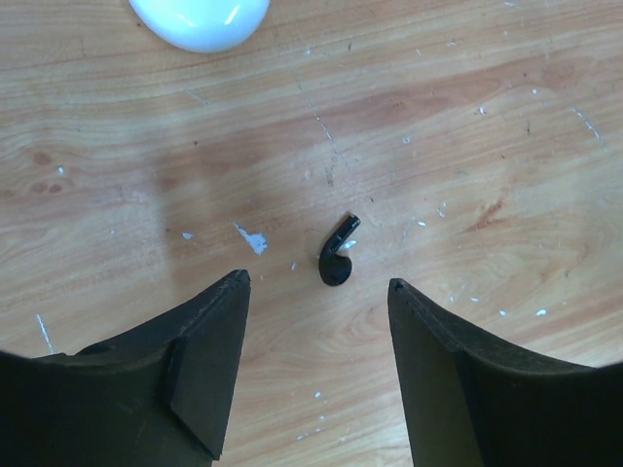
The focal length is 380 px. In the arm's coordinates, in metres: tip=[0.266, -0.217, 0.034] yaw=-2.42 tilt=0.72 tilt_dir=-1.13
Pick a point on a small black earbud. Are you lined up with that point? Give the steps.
Small black earbud: pixel (336, 258)
Spot straight below the gripper: (303, 267)
Offset right in the image ≈ 0.014 m
Offset up in the image ≈ 0.004 m
Image right, in the arm's axes = (cos(yaw), sin(yaw)) = (cos(-2.42), sin(-2.42)) = (-0.751, -0.661)
Image up, in the arm's axes = (-sin(yaw), cos(yaw)) = (0.661, -0.751)
Move = offset right × image right + offset up × image up = 0.014 × (-0.751, -0.661) + 0.004 × (0.661, -0.751) = (-0.008, -0.012) m
New position = tip + move = (0.266, -0.217) + (-0.008, -0.012) = (0.258, -0.229) m
Length of the move = √((-0.008)² + (-0.012)²) = 0.014 m
Lined up (within 0.02 m)? 0.014 < 0.02, so yes
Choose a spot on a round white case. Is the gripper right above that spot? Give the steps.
Round white case: pixel (200, 15)
Spot straight below the gripper: (303, 267)
Offset right in the image ≈ -0.041 m
Offset up in the image ≈ 0.093 m
Image right, in the arm's axes = (cos(yaw), sin(yaw)) = (cos(-2.42), sin(-2.42)) = (-0.751, -0.661)
Image up, in the arm's axes = (-sin(yaw), cos(yaw)) = (0.661, -0.751)
Move = offset right × image right + offset up × image up = -0.041 × (-0.751, -0.661) + 0.093 × (0.661, -0.751) = (0.092, -0.043) m
New position = tip + move = (0.266, -0.217) + (0.092, -0.043) = (0.358, -0.260) m
Length of the move = √(0.092² + (-0.043)²) = 0.102 m
Lined up (within 0.02 m)? 0.102 ≥ 0.02, so no
